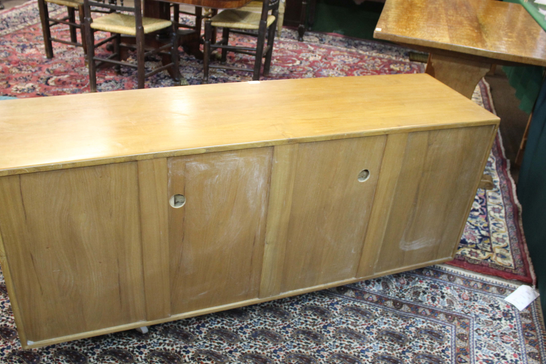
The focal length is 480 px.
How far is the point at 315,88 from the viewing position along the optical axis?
1802mm

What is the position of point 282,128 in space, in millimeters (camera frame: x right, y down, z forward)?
(30, -162, 1449)

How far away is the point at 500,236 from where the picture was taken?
2.26 meters

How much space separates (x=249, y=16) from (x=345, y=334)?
2534mm

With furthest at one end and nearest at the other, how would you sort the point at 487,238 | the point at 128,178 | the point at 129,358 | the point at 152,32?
the point at 152,32 → the point at 487,238 → the point at 129,358 → the point at 128,178

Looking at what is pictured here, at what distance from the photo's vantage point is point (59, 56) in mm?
3765

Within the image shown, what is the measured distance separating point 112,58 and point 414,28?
2384mm

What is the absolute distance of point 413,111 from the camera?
5.44 ft

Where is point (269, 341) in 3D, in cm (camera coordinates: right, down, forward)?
(-1, 54, 164)

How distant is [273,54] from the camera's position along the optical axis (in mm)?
4280

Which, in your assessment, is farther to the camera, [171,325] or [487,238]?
[487,238]

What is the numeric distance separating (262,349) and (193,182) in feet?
2.08

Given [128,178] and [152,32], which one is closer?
[128,178]

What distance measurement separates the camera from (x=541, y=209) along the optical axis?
6.73 ft

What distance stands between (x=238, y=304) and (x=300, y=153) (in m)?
0.58

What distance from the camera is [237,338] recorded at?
1.63 meters

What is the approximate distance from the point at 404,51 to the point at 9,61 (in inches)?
136

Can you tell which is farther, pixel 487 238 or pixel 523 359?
pixel 487 238

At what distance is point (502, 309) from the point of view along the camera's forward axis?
1866 millimetres

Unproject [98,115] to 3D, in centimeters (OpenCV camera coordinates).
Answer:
(-52, -20, 143)

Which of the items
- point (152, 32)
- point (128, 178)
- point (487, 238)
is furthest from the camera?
point (152, 32)

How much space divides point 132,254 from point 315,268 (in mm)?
653

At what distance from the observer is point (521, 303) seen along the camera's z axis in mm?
1888
